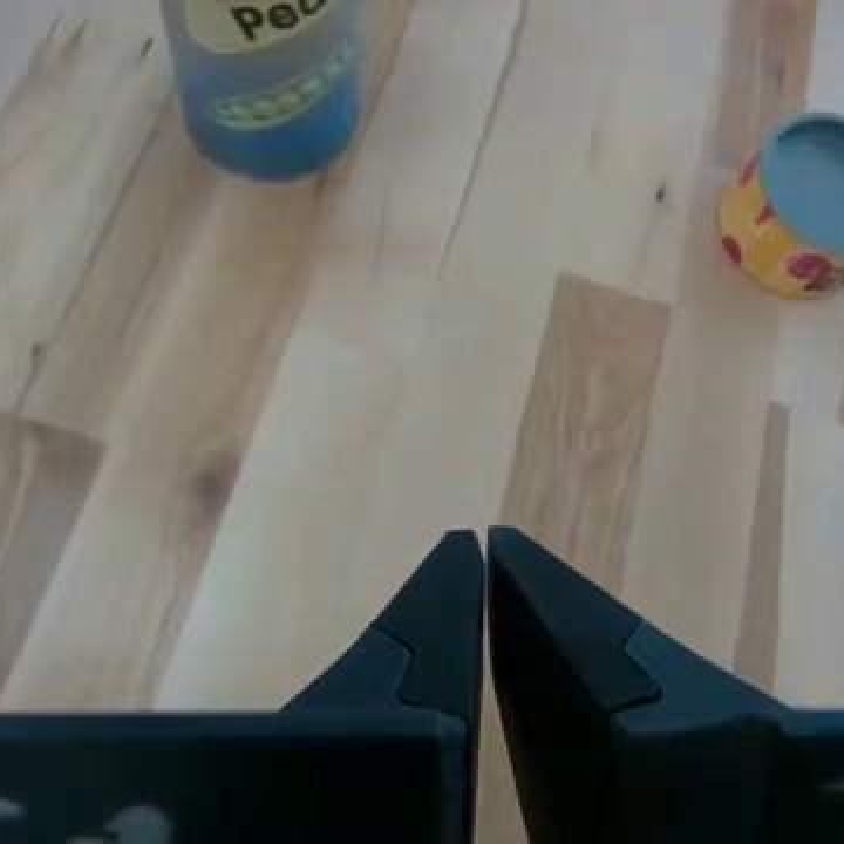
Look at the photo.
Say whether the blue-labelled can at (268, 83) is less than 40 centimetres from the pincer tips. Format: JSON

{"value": true}

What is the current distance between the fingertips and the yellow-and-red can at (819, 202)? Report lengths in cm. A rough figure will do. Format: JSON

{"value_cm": 25}

